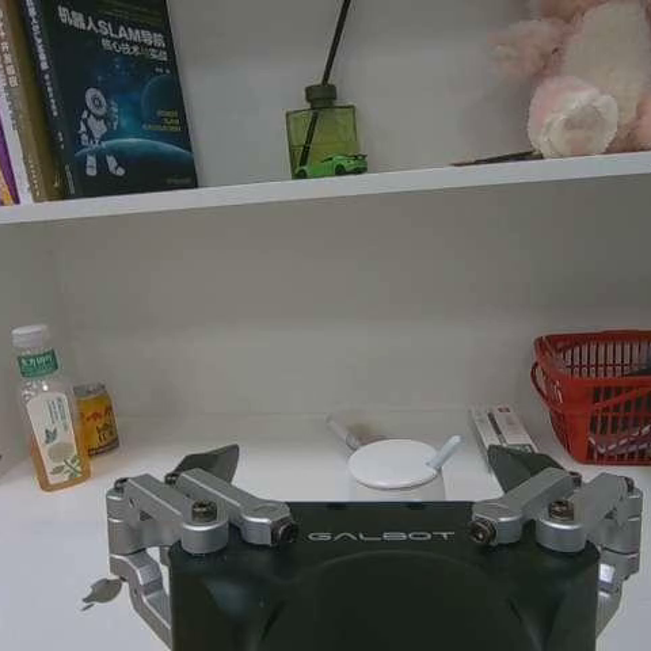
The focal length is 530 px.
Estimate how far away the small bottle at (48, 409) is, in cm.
64.3
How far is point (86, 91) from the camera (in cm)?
57.8
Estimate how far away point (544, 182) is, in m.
0.68
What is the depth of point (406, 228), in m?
0.72
